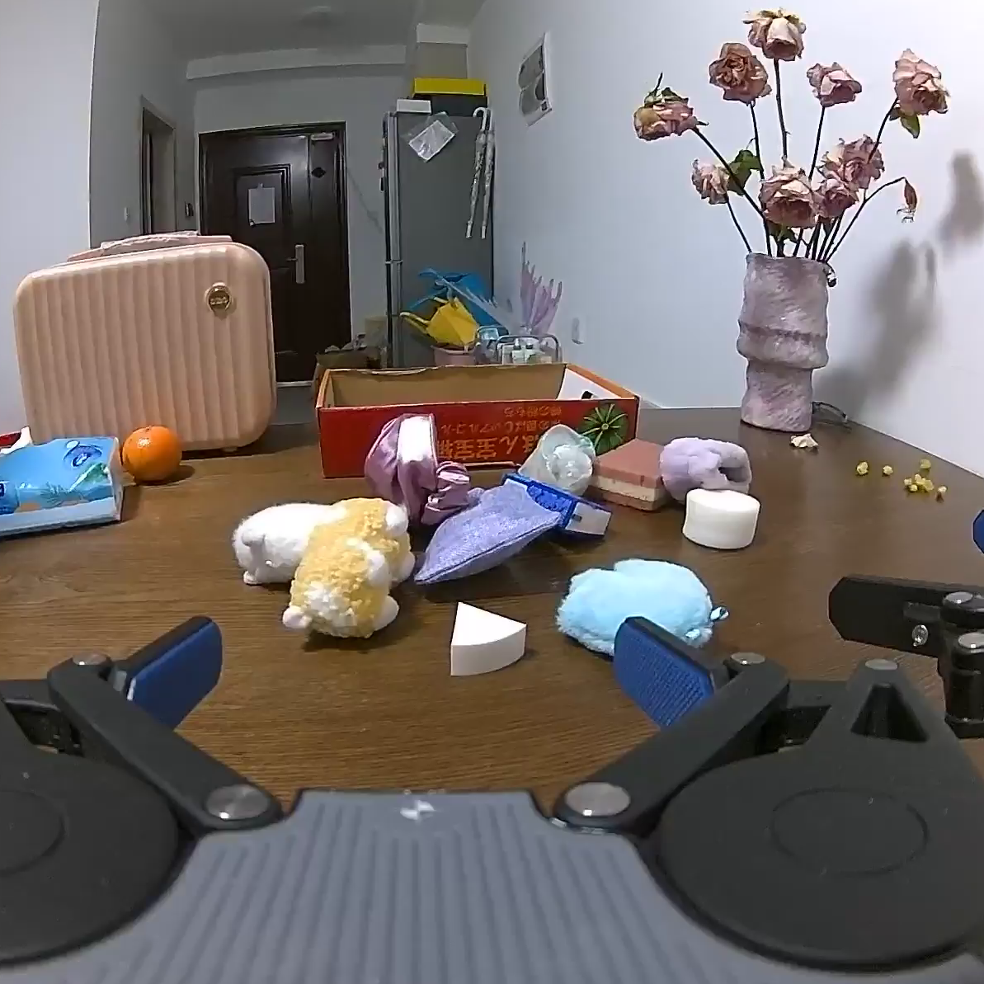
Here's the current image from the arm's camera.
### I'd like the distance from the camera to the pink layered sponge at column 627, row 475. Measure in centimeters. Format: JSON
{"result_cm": 50.9}

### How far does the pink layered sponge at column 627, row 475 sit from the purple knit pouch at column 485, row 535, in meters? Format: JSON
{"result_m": 0.196}

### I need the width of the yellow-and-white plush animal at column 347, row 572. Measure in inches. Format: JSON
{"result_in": 2.1}

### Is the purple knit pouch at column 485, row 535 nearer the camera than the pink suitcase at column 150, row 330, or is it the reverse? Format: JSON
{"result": "purple knit pouch"}

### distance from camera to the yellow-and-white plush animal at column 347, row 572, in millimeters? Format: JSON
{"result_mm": 326}

